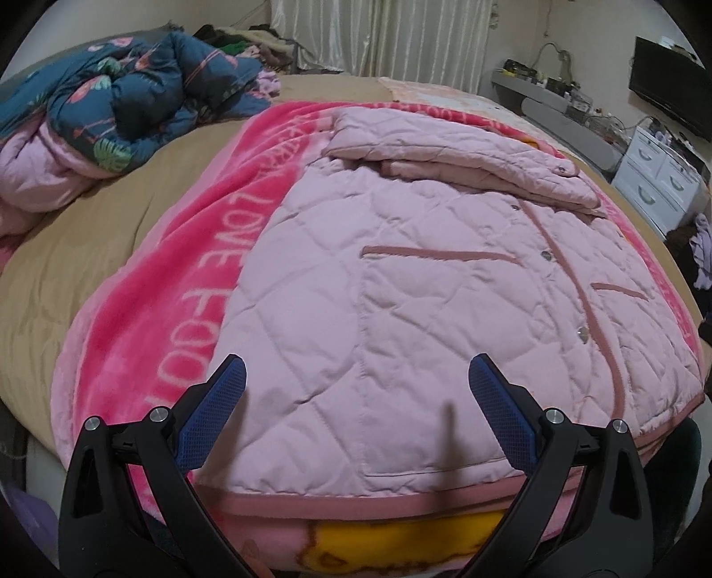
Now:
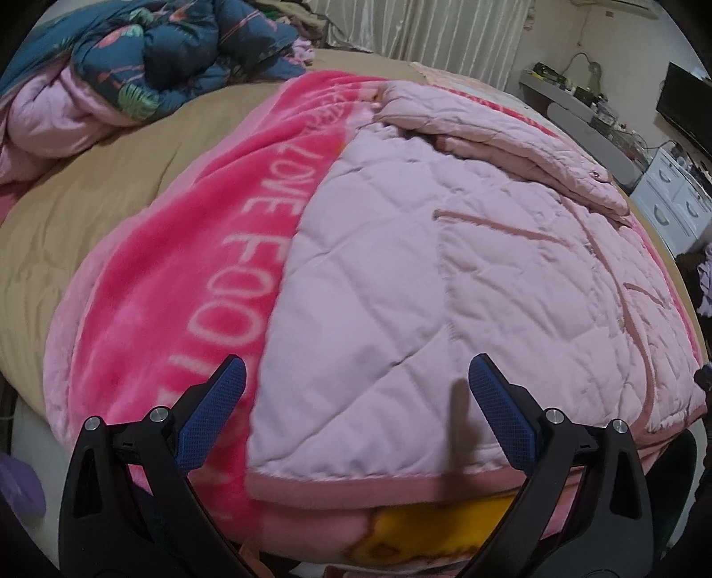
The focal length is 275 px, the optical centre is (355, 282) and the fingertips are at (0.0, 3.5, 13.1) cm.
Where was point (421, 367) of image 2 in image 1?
[325, 405]
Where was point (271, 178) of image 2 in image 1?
[224, 230]
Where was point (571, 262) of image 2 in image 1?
[512, 278]
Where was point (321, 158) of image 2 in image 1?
[271, 203]
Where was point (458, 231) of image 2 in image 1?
[381, 268]
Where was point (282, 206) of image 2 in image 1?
[231, 258]
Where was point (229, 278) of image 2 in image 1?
[186, 330]
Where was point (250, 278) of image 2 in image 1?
[202, 330]
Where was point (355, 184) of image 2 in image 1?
[288, 233]
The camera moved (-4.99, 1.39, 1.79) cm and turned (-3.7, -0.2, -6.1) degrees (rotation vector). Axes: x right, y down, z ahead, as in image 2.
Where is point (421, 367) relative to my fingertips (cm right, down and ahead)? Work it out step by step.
Same point in image 1: (325, 405)
Lens distortion: small
Corrected for the turn = (325, 405) rotated by (3.7, 0.2, 6.1) degrees = (315, 381)
Shift in x = 315 - 421 = -106 px
Pixels from centre = 315 - 355 = -40 px
Depth = (focal length * move right - pixels from centre * move ahead) / shift = (275 * (-4.99) - (-40) * 1.79) / (-106) = (-1372.25 - (-71.6)) / (-106) = -1300.65 / (-106) = 12.3 cm
Right of the camera ~ 3.1 cm
Down from the camera ~ 4.0 cm
Offset = (right, down, depth) - fingertips = (3.1, 4.0, 12.3) - (0.0, 3.5, 13.1) = (3.1, 0.5, -0.8) cm
Between the fingers? maybe
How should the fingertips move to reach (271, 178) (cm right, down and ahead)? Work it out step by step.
Same point in image 1: (224, 230)
Lens distortion: too large to triangulate
Depth ~ 24.2 cm
Right of the camera ~ -8.1 cm
Down from the camera ~ -10.1 cm
Offset = (right, down, depth) - fingertips = (-8.1, -10.1, 24.2) - (0.0, 3.5, 13.1) = (-8.1, -13.6, 11.1) cm
Between the fingers? no
